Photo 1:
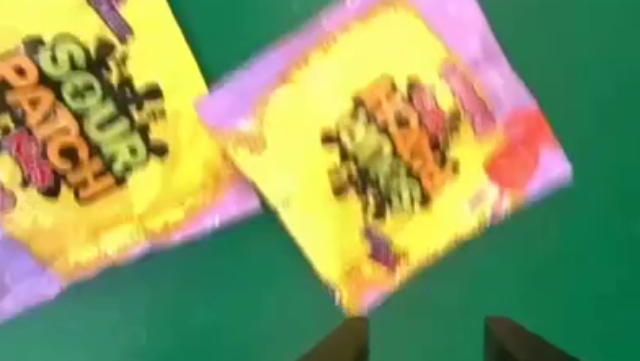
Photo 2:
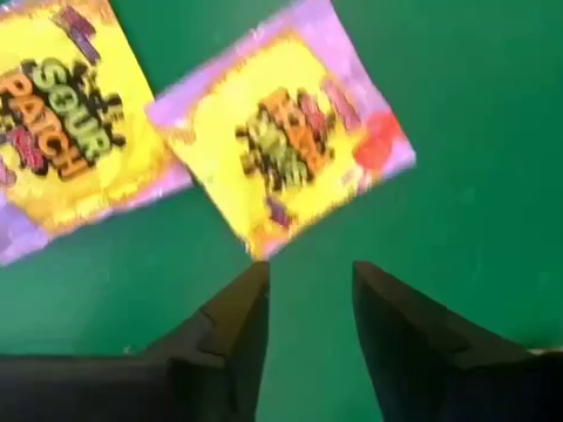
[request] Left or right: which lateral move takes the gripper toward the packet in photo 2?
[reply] Left.
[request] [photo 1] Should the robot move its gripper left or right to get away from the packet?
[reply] Right.
